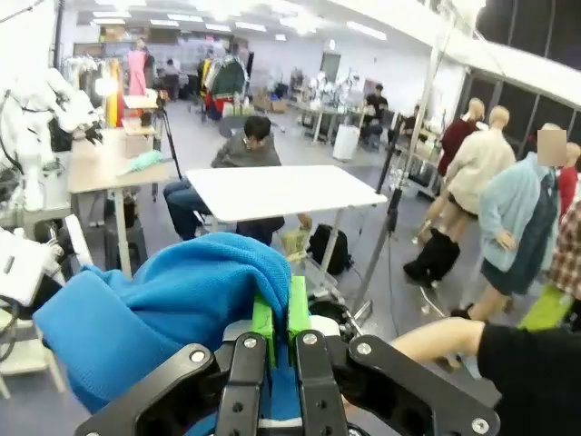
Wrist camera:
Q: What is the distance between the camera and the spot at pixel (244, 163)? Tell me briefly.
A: Around 2.32 meters.
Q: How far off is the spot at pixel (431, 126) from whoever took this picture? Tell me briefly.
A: Roughly 4.99 meters from the viewpoint.
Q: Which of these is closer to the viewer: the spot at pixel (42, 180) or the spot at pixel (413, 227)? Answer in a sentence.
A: The spot at pixel (42, 180) is closest.
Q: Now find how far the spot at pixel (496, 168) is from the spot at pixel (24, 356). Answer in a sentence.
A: I'd say 3.28 meters.
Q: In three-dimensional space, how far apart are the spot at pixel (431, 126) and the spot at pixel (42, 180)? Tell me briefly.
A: ~5.33 meters
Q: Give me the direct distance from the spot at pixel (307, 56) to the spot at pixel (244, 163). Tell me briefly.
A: Just about 5.38 meters.
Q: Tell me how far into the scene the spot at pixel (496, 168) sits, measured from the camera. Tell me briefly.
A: 2.13 meters.
